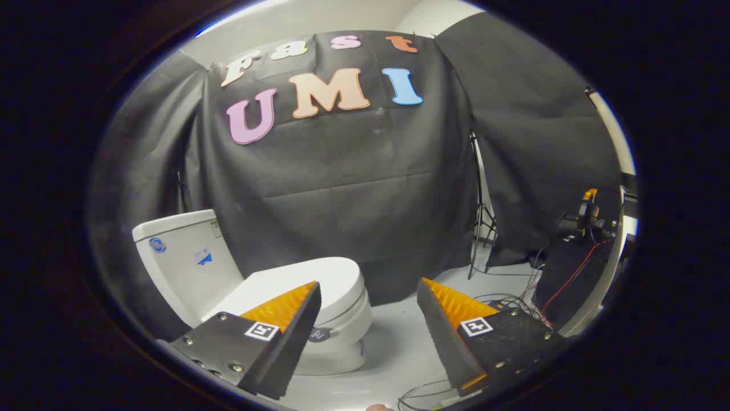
1. Out of the spot at x=411, y=292 and the spot at x=365, y=92, which is closer in?
[A] the spot at x=365, y=92
[B] the spot at x=411, y=292
A
2. Tell me how far into the scene the spot at x=416, y=104 sits, measured from the camera.
[A] 120.3 cm
[B] 52.8 cm
[C] 79.7 cm
[D] 181.7 cm
C
3. The spot at x=293, y=242 is how far from the camera?
[A] 129.5 cm
[B] 53.2 cm
[C] 83.0 cm
C
4. Taking 38 cm as the threshold, is the spot at x=266, y=175 beyond it from the camera?
[A] No
[B] Yes
B
5. How far does the camera sit from the spot at x=264, y=248?
[A] 194.6 cm
[B] 82.1 cm
[C] 126.4 cm
[D] 299.6 cm
B
6. What distance is the spot at x=522, y=170 from the camera at?
[A] 164.4 cm
[B] 75.1 cm
[C] 111.1 cm
B
